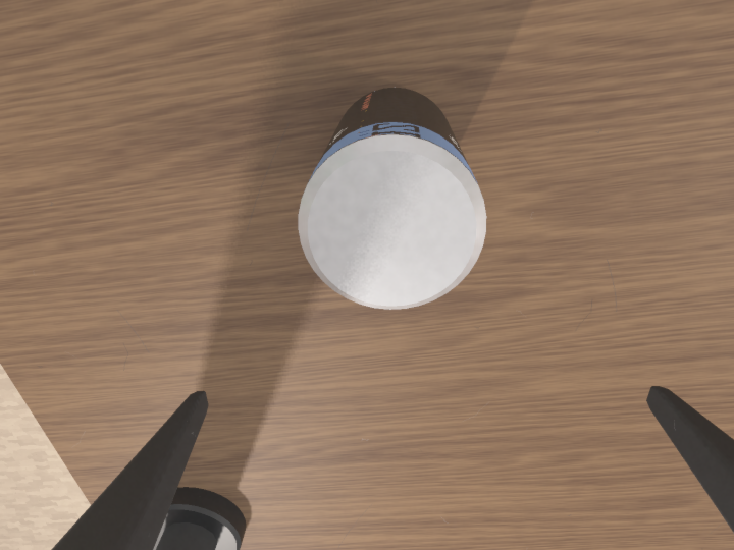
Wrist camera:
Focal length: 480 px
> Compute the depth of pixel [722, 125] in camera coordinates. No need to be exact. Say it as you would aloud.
Twenty-six centimetres
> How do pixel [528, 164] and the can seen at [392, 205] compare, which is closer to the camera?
The can seen at [392, 205]
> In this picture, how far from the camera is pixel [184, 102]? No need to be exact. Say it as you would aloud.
Twenty-seven centimetres
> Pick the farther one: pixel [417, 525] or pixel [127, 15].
Pixel [417, 525]
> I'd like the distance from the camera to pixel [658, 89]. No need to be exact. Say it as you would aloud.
Twenty-five centimetres
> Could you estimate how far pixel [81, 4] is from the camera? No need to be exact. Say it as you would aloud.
Twenty-five centimetres
